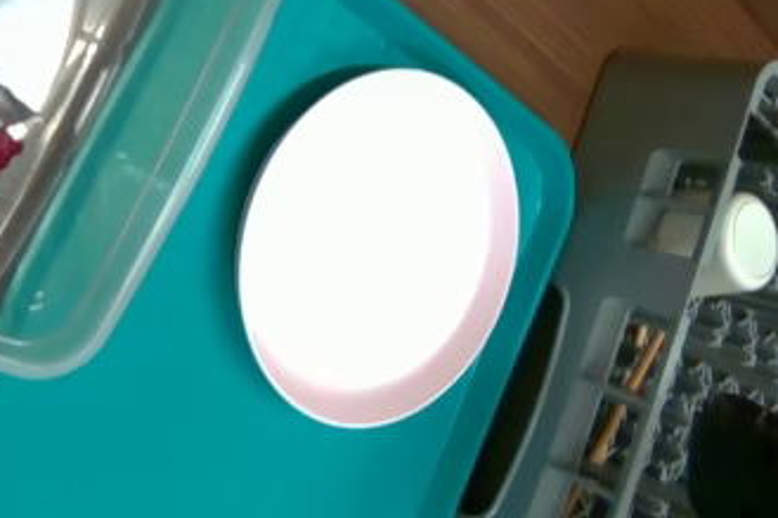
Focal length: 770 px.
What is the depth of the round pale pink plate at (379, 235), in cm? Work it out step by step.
Physical span: about 19.0 cm
Edge pixels: (378, 72), (378, 424)
Apparent span = 424 - 72 = 352 px
Distance from the camera = focal length * physical span / apparent span = 770 * 19.0 / 352 = 41.6 cm
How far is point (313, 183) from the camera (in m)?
0.386
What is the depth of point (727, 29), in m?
0.616
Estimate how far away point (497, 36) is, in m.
0.461
